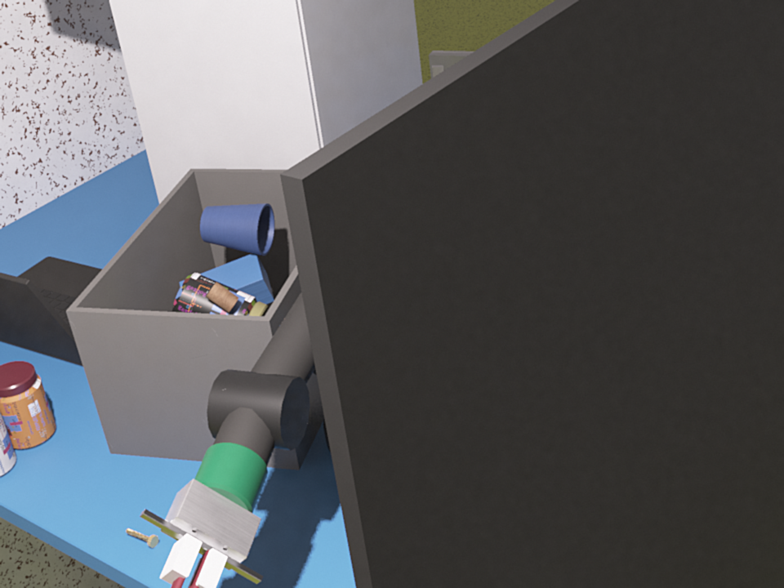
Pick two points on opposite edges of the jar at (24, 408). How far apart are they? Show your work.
True size ≈ 11.5 cm
Endpoints: (9, 362), (37, 445)
Apparent size = √((37 - 9)² + (445 - 362)²) = 88 px
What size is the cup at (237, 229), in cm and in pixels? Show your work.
True size ≈ 10.3 cm
Endpoints: (200, 229), (273, 229)
Apparent size = 273 - 200 = 73 px
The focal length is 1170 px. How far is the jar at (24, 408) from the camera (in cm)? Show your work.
Distance from the camera = focal length · true size / apparent size = 1170 · 11.5 / 88 = 152.9 cm
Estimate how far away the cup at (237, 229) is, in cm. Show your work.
Distance from the camera = focal length · true size / apparent size = 1170 · 10.3 / 73 = 165.1 cm
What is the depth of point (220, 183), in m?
1.692
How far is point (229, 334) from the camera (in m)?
1.351
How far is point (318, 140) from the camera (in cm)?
163.8
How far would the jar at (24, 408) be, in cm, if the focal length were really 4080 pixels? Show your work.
Distance from the camera = focal length · true size / apparent size = 4080 · 11.5 / 88 = 533.2 cm
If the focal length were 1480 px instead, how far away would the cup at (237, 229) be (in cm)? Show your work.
Distance from the camera = focal length · true size / apparent size = 1480 · 10.3 / 73 = 208.8 cm
